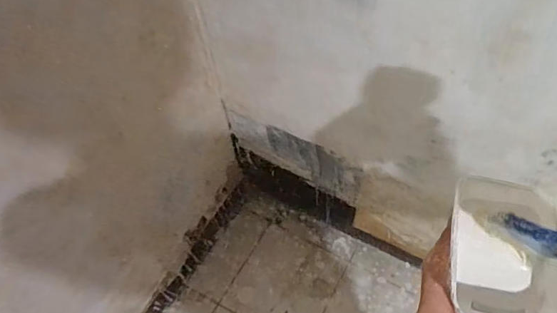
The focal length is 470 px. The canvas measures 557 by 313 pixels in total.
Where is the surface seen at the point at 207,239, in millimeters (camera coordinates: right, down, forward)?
(-215, 264, 1605)

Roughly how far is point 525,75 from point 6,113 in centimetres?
79.0

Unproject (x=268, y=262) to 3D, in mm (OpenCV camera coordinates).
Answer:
(-21, 346, 1605)

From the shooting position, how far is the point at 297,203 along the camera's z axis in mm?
1679

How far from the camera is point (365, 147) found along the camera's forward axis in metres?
1.123

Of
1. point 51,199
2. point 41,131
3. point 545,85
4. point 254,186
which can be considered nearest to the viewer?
point 545,85

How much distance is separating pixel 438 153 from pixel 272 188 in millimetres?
806

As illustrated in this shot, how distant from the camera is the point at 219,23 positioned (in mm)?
1048

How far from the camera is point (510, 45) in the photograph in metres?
0.628

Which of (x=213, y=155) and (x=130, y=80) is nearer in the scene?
(x=130, y=80)

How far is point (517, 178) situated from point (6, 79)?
0.887 m

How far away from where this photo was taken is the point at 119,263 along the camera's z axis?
1264mm

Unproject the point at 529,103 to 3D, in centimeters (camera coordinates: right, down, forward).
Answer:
(41.5, -8.6, 70.8)

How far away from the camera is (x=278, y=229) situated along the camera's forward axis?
1653mm

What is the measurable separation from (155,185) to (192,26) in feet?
1.380

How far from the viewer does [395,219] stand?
136.2 cm

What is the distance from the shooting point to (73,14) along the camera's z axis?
2.671 ft

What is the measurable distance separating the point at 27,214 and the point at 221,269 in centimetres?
78.6

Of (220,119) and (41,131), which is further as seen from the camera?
(220,119)

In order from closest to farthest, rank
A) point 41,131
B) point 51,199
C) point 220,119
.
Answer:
point 41,131
point 51,199
point 220,119

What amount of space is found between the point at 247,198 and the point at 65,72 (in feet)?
3.002

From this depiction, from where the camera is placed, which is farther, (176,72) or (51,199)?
(176,72)

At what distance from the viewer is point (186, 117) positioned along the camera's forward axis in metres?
1.201
